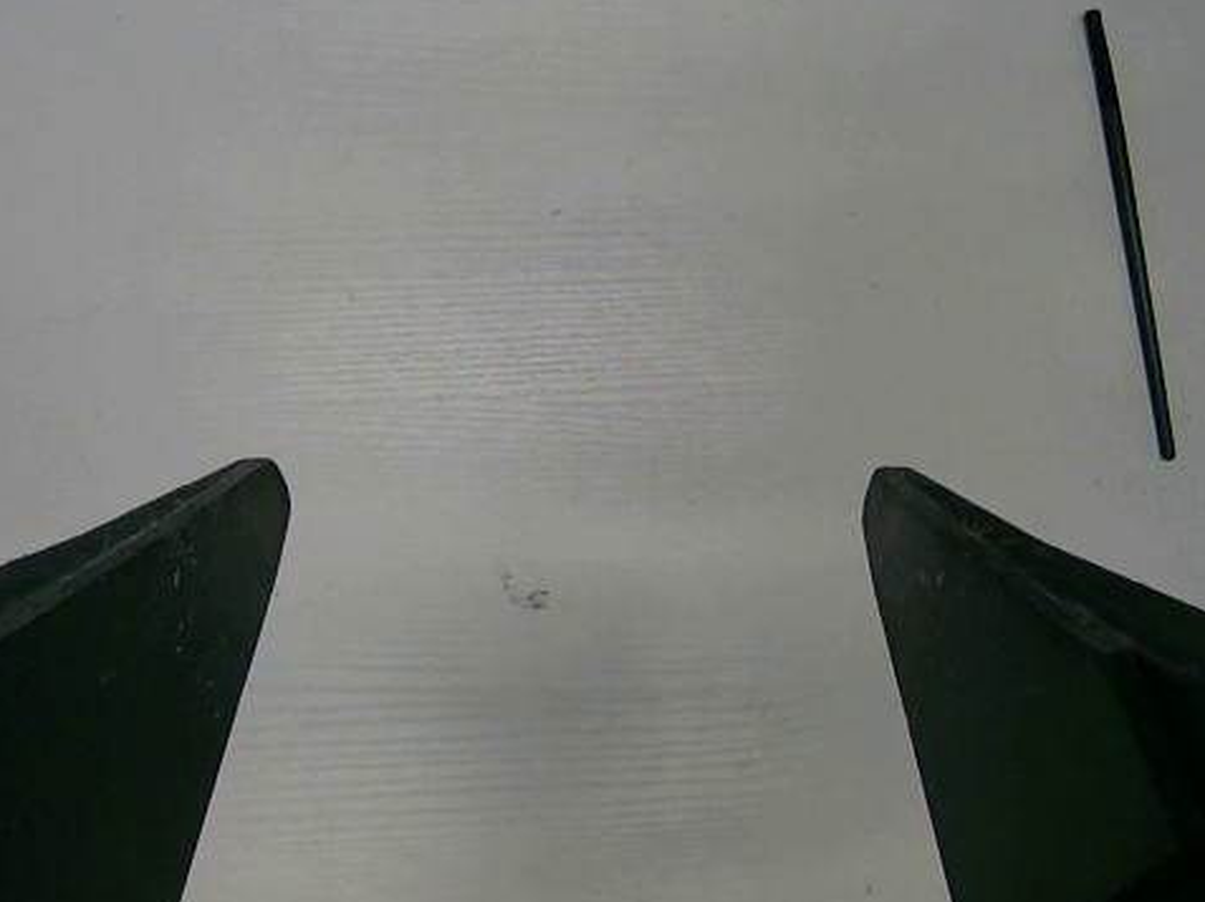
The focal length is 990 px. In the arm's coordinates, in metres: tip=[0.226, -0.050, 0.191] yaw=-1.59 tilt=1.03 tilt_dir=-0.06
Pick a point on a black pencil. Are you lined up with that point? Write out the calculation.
Black pencil: pixel (1090, 18)
Spot straight below the gripper: (563, 498)
Offset right in the picture ~ 0.188 m
Offset up in the picture ~ 0.171 m
Picture right, in the arm's axes = (cos(yaw), sin(yaw)) = (cos(-1.59), sin(-1.59)) = (-0.019, -1.000)
Picture up, in the arm's axes = (-sin(yaw), cos(yaw)) = (1.000, -0.019)
Move = offset right * picture right + offset up * picture up = 0.188 * (-0.019, -1.000) + 0.171 * (1.000, -0.019) = (0.167, -0.191) m
New position = tip + move = (0.226, -0.050) + (0.167, -0.191) = (0.393, -0.241) m
Distance to move = sqrt(0.167**2 + (-0.191)**2) = 0.254 m
Lined up (within 0.02 m)? 0.254 >= 0.02, so no
